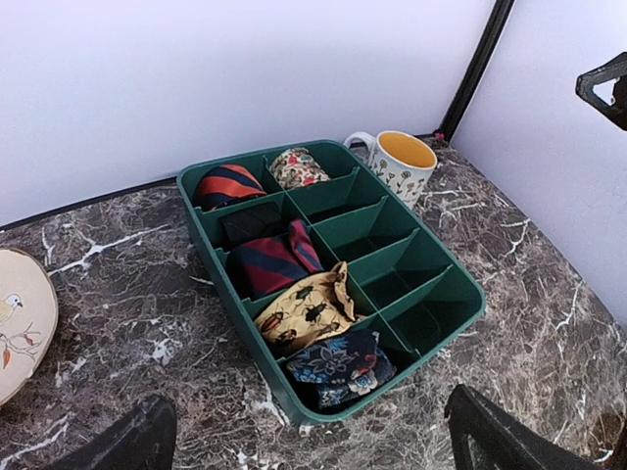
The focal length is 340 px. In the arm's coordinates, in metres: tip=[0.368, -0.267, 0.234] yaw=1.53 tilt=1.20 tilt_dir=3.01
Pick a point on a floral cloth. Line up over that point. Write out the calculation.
Floral cloth: pixel (295, 168)
Going straight down, the gripper lands at: (259, 468)
Offset right in the picture: about 0.013 m
Offset up in the picture: about 0.321 m
Picture right, in the arm's axes = (cos(yaw), sin(yaw)) = (cos(1.53), sin(1.53)) = (0.041, 0.999)
Picture up, in the arm's axes = (-sin(yaw), cos(yaw)) = (-0.999, 0.041)
Move = offset right * picture right + offset up * picture up = 0.013 * (0.041, 0.999) + 0.321 * (-0.999, 0.041) = (-0.320, 0.026) m
Target = tip + move = (0.368, -0.267) + (-0.320, 0.026) = (0.048, -0.241) m
Length of the move = sqrt((-0.320)^2 + 0.026^2) = 0.321 m
Lined up before the move (within 0.02 m)? 0.321 >= 0.02, so no
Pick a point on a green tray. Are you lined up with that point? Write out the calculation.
Green tray: pixel (402, 258)
Going straight down, the gripper lands at: (259, 468)
Offset right in the picture: about 0.160 m
Offset up in the picture: about 0.241 m
Picture right, in the arm's axes = (cos(yaw), sin(yaw)) = (cos(1.53), sin(1.53)) = (0.041, 0.999)
Picture up, in the arm's axes = (-sin(yaw), cos(yaw)) = (-0.999, 0.041)
Move = offset right * picture right + offset up * picture up = 0.160 * (0.041, 0.999) + 0.241 * (-0.999, 0.041) = (-0.234, 0.170) m
Target = tip + move = (0.368, -0.267) + (-0.234, 0.170) = (0.134, -0.097) m
Length of the move = sqrt((-0.234)^2 + 0.170^2) = 0.289 m
Lined up (within 0.02 m)? 0.289 >= 0.02, so no
